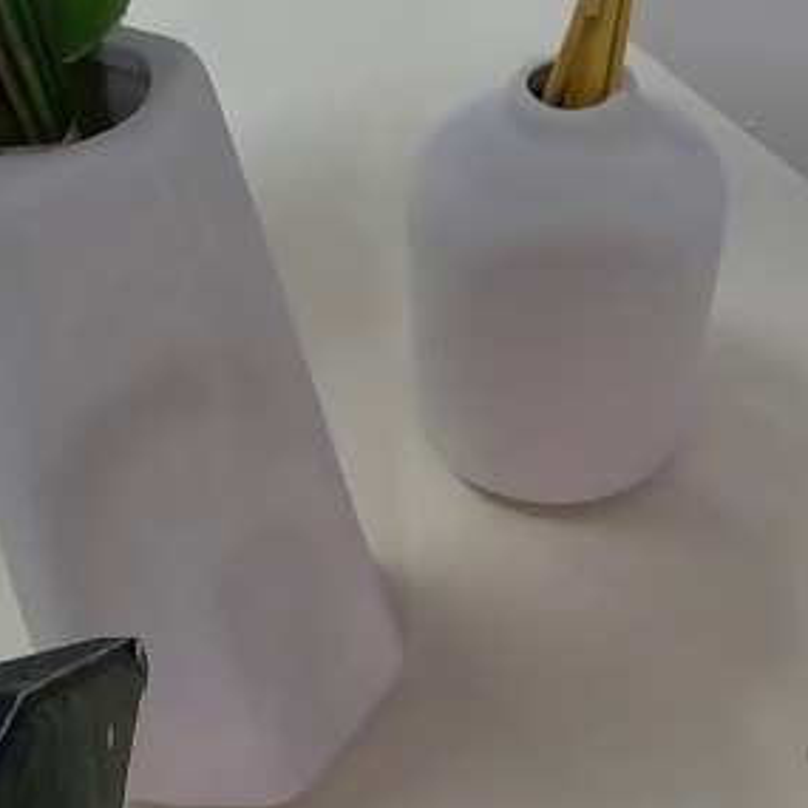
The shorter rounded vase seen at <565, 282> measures 2.6 in across.
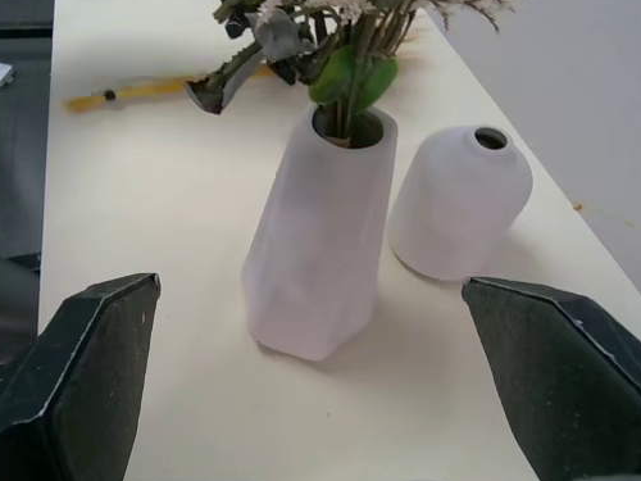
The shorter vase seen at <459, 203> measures 2.7 in across.
